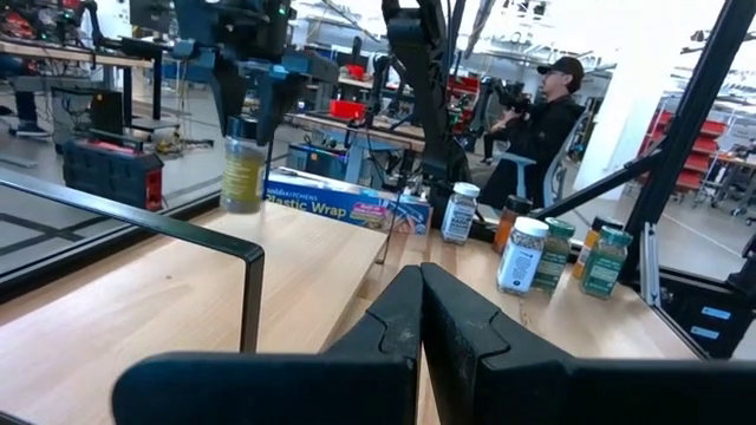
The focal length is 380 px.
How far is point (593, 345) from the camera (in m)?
0.467
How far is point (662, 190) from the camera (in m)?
0.660
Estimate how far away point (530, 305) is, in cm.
53.4
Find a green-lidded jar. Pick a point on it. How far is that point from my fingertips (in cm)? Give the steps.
Where the fingertips would meet: at (416, 282), depth ≈ 11.0 cm
Green-lidded jar: at (558, 246), depth ≈ 56.2 cm
Forward = object depth - fingertip depth = 56.2 - 11.0 = 45.2 cm
Right of the fingertips ≈ 25.1 cm
Down from the fingertips ≈ 2.6 cm
Straight-line distance = √(forward² + right² + down²) = √(45.2² + 25.1² + 2.6²) = 51.8 cm
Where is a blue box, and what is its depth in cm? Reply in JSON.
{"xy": [358, 206], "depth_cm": 67.9}
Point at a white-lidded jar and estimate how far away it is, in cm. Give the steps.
Location: (521, 257)
Edges: (509, 292), (533, 220)
Apparent size = √((533 - 509)² + (292 - 220)²) = 76 px
Physical size ≈ 10.8 cm
Distance = focal length × physical size / apparent size = 380 × 10.8 / 76 = 54.0 cm
